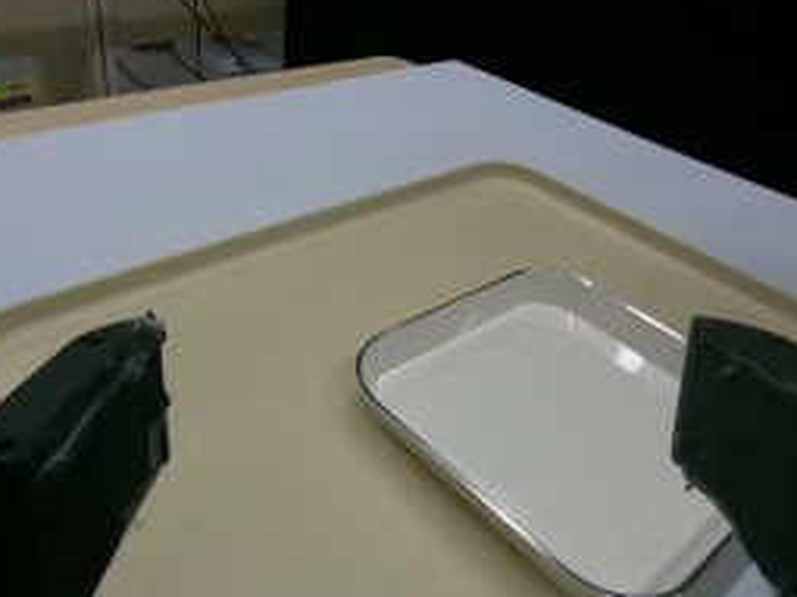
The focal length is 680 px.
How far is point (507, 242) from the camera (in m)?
0.421
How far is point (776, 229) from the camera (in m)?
0.467
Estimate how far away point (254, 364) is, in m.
0.309
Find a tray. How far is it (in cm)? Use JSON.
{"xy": [223, 401], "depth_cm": 28.9}
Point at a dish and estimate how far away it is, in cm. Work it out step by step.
Position in the image: (545, 401)
Edges: (452, 304), (716, 552)
Apparent size = √((716 − 452)² + (552 − 304)²) = 362 px
Physical size ≈ 15.5 cm
Depth = focal length × physical size / apparent size = 680 × 15.5 / 362 = 29.1 cm
